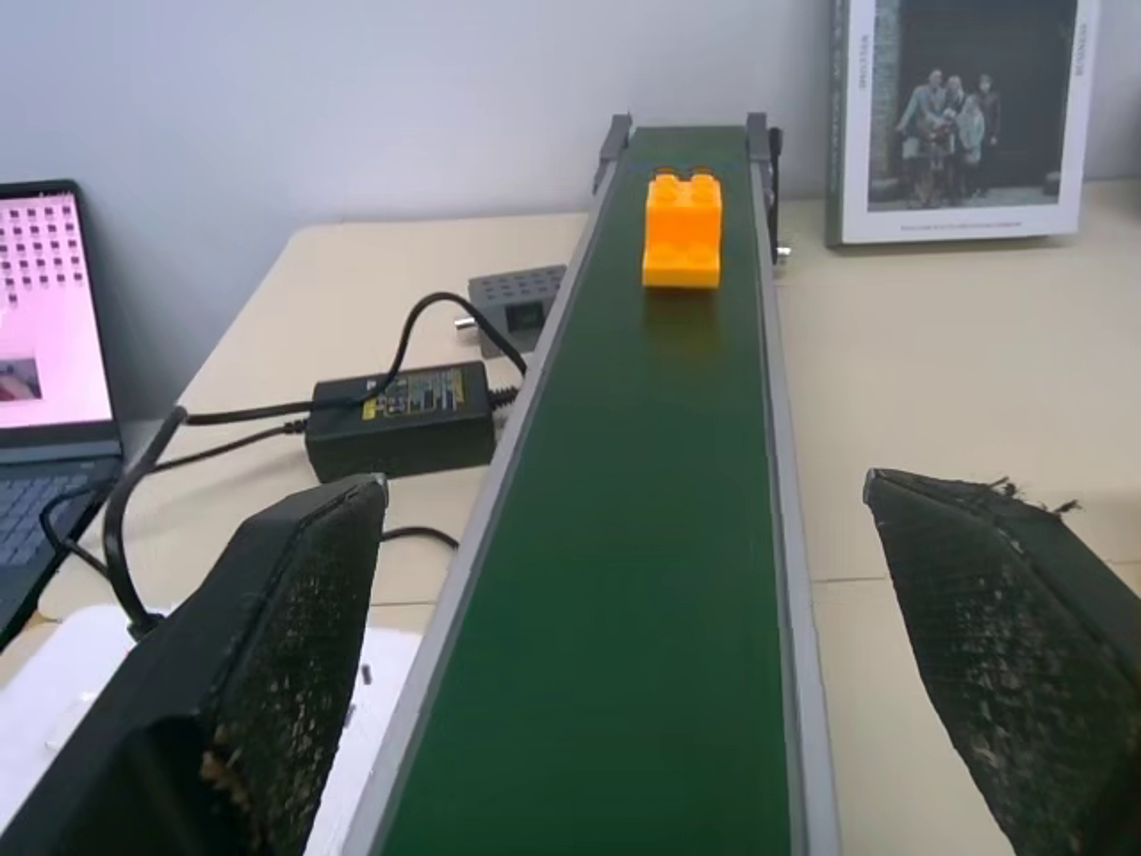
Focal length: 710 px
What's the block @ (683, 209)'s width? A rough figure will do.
3 cm

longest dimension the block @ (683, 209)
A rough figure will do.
5 cm

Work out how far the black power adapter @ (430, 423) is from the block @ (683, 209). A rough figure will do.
16 cm

